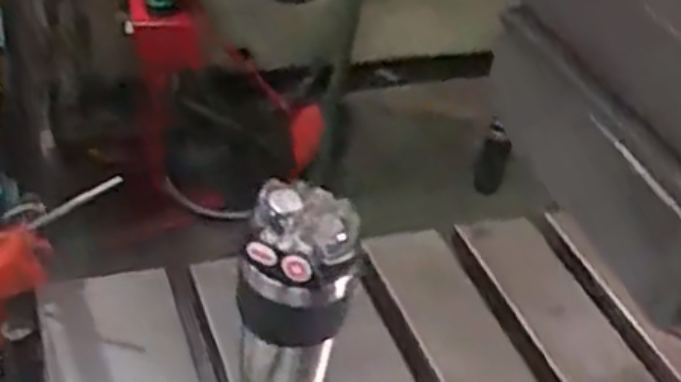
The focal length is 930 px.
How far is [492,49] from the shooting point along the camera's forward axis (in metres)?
2.255

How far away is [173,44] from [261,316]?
1104 mm

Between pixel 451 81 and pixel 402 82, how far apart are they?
120mm

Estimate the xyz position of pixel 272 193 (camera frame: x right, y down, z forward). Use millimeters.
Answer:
(-46, 2, 621)

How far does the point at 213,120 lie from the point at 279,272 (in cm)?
154.0

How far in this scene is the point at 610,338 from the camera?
2.762 ft

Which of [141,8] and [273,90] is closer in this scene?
[141,8]

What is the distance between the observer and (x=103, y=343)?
73.6 centimetres

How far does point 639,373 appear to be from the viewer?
0.831 m

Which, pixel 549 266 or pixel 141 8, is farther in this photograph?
pixel 141 8

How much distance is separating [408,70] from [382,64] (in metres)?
0.070

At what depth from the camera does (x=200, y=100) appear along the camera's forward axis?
6.763 feet

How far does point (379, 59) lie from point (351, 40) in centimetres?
11.2

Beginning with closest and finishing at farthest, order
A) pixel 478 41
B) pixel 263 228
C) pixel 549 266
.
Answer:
pixel 263 228 → pixel 549 266 → pixel 478 41

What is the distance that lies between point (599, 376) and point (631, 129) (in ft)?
2.315

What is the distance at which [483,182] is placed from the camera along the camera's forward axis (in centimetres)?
224.5

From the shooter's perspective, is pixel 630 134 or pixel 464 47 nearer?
pixel 630 134

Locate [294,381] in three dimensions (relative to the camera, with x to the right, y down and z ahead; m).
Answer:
(-0.034, 0.142, 0.696)

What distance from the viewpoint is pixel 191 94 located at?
2053 mm

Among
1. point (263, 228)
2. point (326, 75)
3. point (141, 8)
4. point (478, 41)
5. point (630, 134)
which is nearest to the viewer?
point (630, 134)

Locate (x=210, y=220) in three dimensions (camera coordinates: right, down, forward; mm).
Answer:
(-268, 61, 1897)

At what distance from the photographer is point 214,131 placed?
7.104 feet

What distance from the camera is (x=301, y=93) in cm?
202.6
